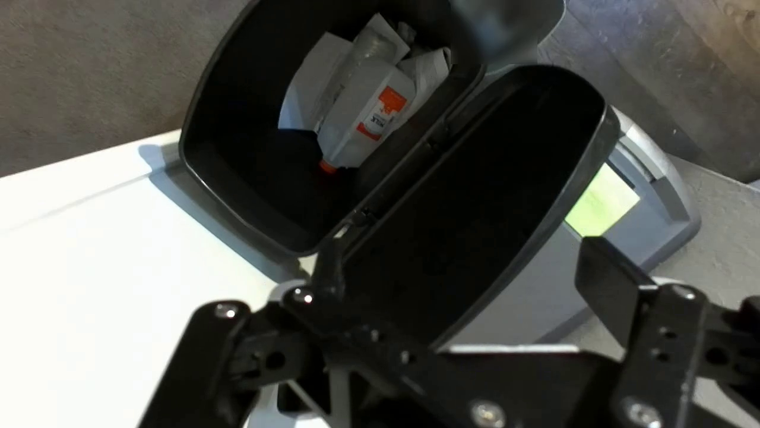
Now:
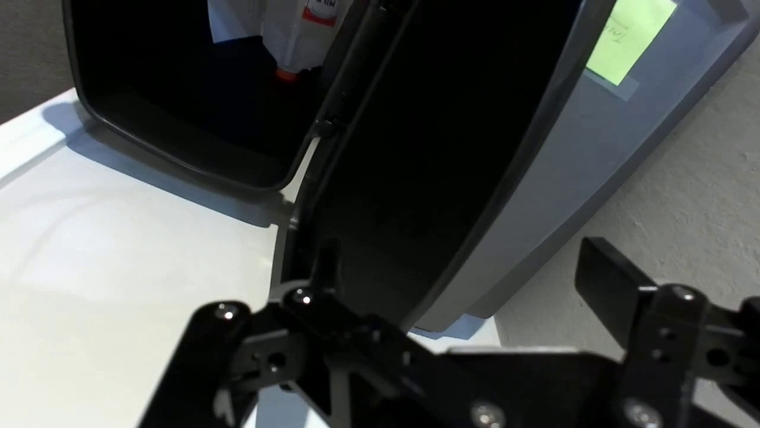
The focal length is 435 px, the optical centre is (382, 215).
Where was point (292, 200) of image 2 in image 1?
[307, 269]
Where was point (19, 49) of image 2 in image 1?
[108, 88]
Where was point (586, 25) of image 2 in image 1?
[563, 199]
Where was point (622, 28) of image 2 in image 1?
[598, 203]
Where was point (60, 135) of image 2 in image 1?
[149, 169]
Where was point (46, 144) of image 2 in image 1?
[137, 174]
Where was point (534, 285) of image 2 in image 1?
hidden
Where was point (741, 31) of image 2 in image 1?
[684, 228]
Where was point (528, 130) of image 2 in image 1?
[520, 250]
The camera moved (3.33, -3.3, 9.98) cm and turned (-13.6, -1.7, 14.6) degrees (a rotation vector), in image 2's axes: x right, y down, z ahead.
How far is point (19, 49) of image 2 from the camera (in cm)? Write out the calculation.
Same point in image 1: (108, 88)
Lens distortion: small
Corrected for the turn = (108, 88) rotated by (13.6, 1.7, -14.6) degrees = (66, 51)
Shift in x = 66 − 19 = 47 px
Pixels from centre = 66 − 382 = -316 px
Depth = (focal length × move right − pixels from centre × move ahead) ÷ shift = (435 × 3.33 − (-316) × 9.98) ÷ 47 = (1448.55 − (-3153.68)) ÷ 47 = 4602.23 ÷ 47 = 97.9 cm
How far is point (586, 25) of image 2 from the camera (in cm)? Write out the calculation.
Same point in image 1: (563, 199)
Lens distortion: small
Corrected for the turn = (563, 199) rotated by (13.6, 1.7, -14.6) degrees = (564, 42)
Shift in x = 564 − 586 = -22 px
Pixels from centre = 564 − 382 = 182 px
Depth = (focal length × move right − pixels from centre × move ahead) ÷ shift = (435 × 3.33 − 182 × 9.98) ÷ (-22) = (1448.55 − 1816.36) ÷ (-22) = -367.81 ÷ (-22) = 16.7 cm
